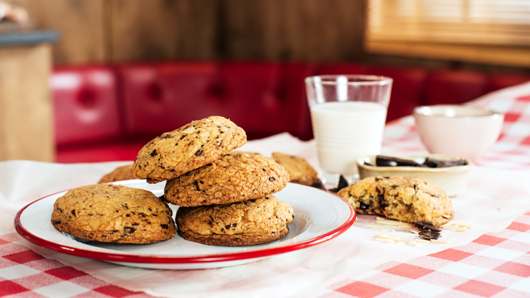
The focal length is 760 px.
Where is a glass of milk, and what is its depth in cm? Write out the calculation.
Location: (346, 120)
Edge pixels: (335, 182), (355, 74)
Span in the image = √((355 − 335)² + (182 − 74)²) = 110 px
Real span ≈ 11.5 cm
Distance = focal length × real span ÷ span in the image = 760 × 11.5 ÷ 110 = 79.5 cm
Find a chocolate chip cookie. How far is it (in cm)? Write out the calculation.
Location: (227, 181)
Edge pixels: (164, 192), (285, 171)
Span in the image = √((285 − 164)² + (192 − 171)²) = 123 px
Real span ≈ 9.2 cm
Distance = focal length × real span ÷ span in the image = 760 × 9.2 ÷ 123 = 56.8 cm
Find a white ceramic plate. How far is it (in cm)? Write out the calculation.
Location: (192, 254)
Edge pixels: (25, 238), (354, 219)
Span in the image = √((354 − 25)² + (238 − 219)²) = 330 px
Real span ≈ 23.9 cm
Distance = focal length × real span ÷ span in the image = 760 × 23.9 ÷ 330 = 55.0 cm
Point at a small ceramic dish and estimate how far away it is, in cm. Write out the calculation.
Location: (431, 174)
Edge pixels: (357, 164), (466, 176)
Span in the image = √((466 − 357)² + (176 − 164)²) = 110 px
Real span ≈ 10.1 cm
Distance = focal length × real span ÷ span in the image = 760 × 10.1 ÷ 110 = 69.8 cm
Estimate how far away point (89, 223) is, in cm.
54.5
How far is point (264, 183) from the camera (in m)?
0.564
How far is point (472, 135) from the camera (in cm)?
84.0
